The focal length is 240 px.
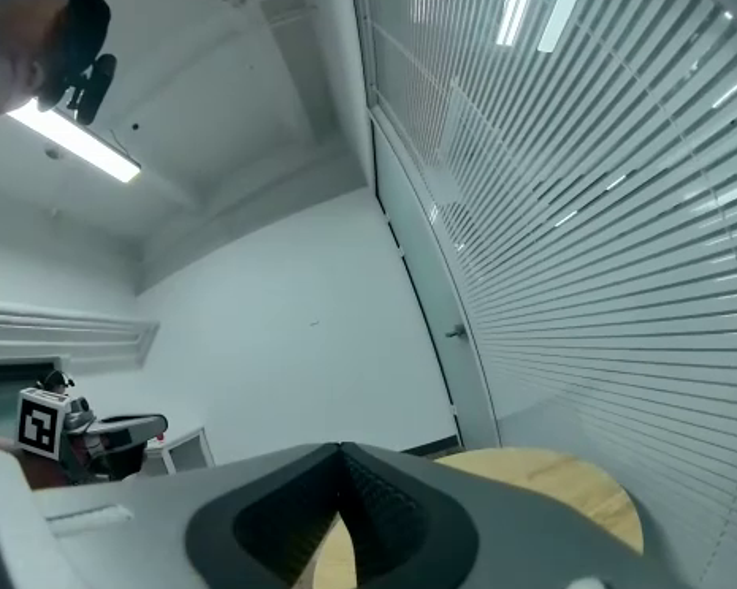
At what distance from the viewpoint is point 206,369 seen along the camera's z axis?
2.03m

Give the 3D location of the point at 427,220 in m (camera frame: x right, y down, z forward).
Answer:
(0.277, -0.347, 1.120)

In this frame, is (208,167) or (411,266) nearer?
(411,266)

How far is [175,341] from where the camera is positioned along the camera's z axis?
2.11m

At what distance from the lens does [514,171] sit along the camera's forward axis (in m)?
0.51

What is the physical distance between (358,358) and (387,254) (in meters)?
0.93

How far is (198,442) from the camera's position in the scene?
73.83 inches

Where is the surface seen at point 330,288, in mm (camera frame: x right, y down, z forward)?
(-329, -51, 2074)

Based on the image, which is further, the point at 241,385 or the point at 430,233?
the point at 241,385

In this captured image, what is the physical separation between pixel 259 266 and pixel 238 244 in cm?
36.9

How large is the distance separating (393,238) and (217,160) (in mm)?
2110

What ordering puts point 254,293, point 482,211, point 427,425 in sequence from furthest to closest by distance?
point 254,293, point 427,425, point 482,211

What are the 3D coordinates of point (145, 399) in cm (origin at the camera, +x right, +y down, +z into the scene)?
(-265.5, 119.3, 196.7)

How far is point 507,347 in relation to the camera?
0.76m

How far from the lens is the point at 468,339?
1.10 meters

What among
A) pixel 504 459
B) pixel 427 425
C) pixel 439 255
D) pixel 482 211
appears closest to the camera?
pixel 504 459

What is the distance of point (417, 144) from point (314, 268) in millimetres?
1408

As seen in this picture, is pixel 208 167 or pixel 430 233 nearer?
pixel 430 233

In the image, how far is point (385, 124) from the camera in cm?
118.6

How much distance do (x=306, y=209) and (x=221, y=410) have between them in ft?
7.16

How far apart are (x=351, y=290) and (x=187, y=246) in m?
2.06

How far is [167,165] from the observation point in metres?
1.87

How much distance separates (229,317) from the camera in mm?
2101
